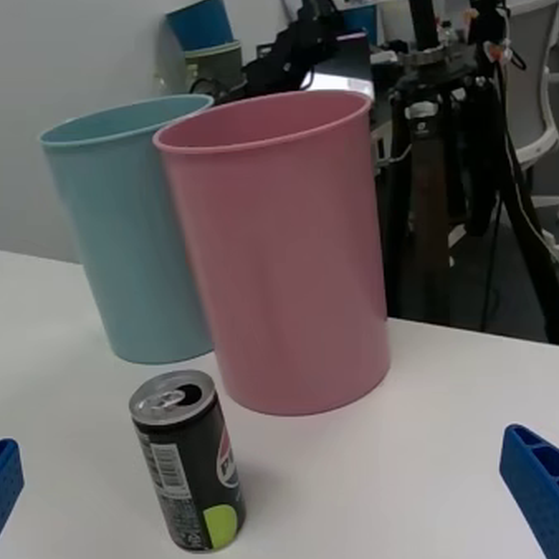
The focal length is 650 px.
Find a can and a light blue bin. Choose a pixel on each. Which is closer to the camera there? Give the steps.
Can: pixel (191, 462), depth ≈ 37.5 cm
Light blue bin: pixel (118, 222), depth ≈ 55.6 cm
Comparison: 37.5 < 55.6
Closer: can
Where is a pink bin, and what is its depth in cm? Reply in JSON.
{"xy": [283, 245], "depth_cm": 44.7}
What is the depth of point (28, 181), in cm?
180.4
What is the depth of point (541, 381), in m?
0.495
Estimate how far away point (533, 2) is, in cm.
216.3
